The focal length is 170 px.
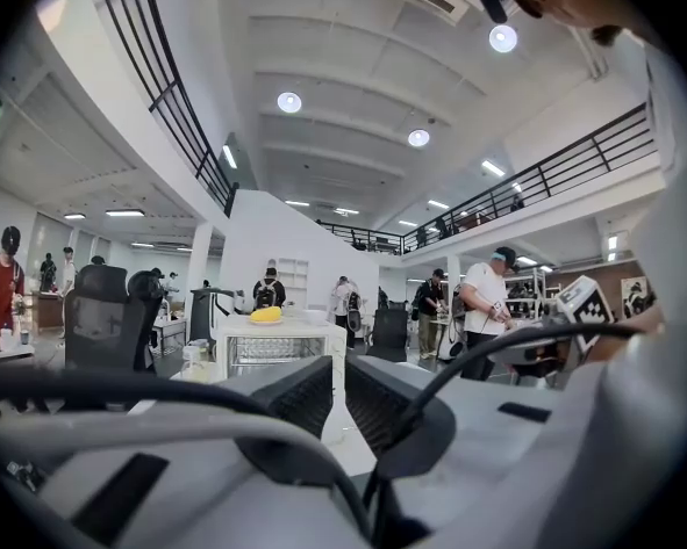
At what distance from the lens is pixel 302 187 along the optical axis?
6.016m

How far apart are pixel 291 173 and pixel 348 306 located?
505.3 cm

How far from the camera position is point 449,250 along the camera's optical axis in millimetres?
4189

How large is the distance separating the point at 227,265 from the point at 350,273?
9.769ft

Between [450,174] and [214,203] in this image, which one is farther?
[450,174]

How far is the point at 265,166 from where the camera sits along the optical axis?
16.659ft

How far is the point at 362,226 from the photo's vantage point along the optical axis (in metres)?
6.555

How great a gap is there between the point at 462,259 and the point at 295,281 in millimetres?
4279

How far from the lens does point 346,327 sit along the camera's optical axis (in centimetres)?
362.3

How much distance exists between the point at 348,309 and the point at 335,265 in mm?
1242

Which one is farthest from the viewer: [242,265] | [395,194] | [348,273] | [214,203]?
[395,194]

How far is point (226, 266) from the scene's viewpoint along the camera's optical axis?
3573 mm

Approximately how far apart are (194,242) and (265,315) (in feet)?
11.648

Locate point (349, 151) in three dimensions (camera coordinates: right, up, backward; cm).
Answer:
(21.5, 385.3, -477.3)

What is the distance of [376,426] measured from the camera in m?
0.078

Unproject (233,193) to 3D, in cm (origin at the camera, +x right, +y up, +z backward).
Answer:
(-290.6, 214.6, -386.5)

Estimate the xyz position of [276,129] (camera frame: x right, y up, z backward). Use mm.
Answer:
(-1904, 4184, -3916)

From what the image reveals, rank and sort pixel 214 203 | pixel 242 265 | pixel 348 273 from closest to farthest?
pixel 214 203, pixel 242 265, pixel 348 273

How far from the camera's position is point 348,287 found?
12.241ft

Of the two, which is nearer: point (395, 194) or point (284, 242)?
point (284, 242)

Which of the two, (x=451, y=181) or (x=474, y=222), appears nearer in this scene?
(x=474, y=222)

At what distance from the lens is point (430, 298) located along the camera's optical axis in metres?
3.149

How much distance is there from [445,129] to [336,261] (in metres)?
4.982
